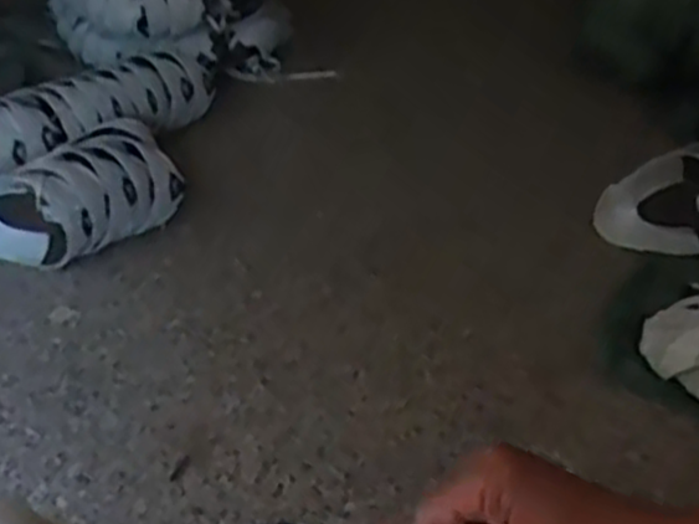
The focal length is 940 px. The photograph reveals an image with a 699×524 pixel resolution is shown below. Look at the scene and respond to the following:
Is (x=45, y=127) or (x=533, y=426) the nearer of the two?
(x=533, y=426)

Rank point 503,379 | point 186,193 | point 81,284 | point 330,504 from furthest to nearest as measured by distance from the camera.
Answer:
point 186,193 > point 81,284 > point 503,379 > point 330,504

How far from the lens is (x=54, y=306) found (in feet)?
4.24

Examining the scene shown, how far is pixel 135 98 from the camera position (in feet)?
5.18

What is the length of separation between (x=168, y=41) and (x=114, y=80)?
0.20m

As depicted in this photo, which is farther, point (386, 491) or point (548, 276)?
point (548, 276)

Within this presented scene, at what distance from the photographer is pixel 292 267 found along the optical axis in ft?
4.60

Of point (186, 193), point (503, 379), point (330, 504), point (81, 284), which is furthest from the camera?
point (186, 193)

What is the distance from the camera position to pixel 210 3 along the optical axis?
1.75 meters

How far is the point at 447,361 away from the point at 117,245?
20.76 inches

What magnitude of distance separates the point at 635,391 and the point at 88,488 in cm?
69.7

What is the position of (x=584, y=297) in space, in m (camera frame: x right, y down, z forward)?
(0.319, 0.048, 1.284)

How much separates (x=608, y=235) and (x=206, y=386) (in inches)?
27.10

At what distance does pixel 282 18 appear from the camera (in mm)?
1858

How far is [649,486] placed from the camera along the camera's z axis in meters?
1.09

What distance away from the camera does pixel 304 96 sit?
1918 millimetres

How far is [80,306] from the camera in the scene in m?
1.30

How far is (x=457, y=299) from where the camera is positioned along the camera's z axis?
1.33m

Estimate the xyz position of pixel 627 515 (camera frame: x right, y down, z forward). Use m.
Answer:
(0.114, 0.104, 0.386)

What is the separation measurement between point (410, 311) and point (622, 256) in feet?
1.12

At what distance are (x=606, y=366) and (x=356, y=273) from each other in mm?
378

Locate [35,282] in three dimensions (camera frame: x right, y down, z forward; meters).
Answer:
(-0.455, 0.030, 1.341)

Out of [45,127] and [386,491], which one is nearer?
[386,491]
